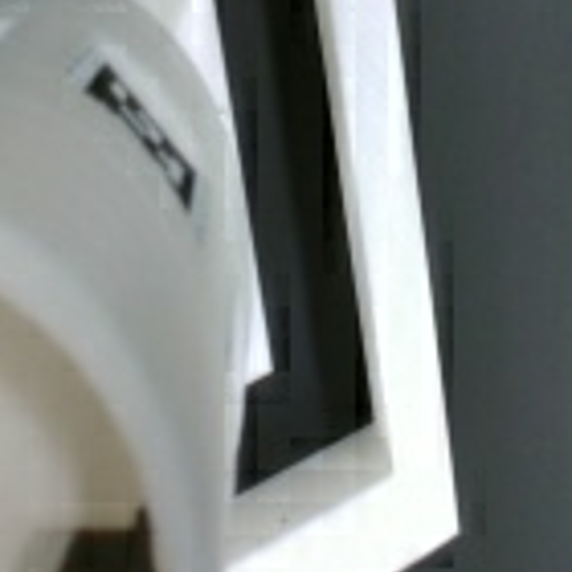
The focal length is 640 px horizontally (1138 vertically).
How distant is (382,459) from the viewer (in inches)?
8.97

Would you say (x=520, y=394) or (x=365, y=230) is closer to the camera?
(x=365, y=230)

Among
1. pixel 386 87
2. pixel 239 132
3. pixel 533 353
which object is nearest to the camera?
pixel 386 87

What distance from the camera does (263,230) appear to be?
0.767ft

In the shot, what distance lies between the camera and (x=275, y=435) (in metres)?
0.243

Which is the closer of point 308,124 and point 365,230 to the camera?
point 365,230

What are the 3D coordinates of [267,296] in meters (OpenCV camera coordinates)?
(-0.007, 0.002, 0.237)

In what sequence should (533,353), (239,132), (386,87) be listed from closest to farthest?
(386,87)
(239,132)
(533,353)

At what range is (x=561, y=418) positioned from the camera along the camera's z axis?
0.837ft

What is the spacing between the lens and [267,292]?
0.237 m

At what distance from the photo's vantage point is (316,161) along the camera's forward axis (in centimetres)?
23.3

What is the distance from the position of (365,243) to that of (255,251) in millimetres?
45

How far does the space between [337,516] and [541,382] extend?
0.093 metres

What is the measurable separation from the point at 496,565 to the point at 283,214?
119mm

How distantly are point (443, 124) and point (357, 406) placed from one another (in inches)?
2.67

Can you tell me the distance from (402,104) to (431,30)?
38 mm

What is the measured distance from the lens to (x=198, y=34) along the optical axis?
221mm

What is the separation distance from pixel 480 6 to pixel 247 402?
11.9cm

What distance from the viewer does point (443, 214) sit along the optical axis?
0.787 feet

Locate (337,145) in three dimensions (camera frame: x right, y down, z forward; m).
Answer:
(0.017, -0.027, 0.218)

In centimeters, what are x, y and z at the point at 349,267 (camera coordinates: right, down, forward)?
(2.4, -0.4, 23.9)

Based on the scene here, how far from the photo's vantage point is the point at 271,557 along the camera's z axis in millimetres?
220
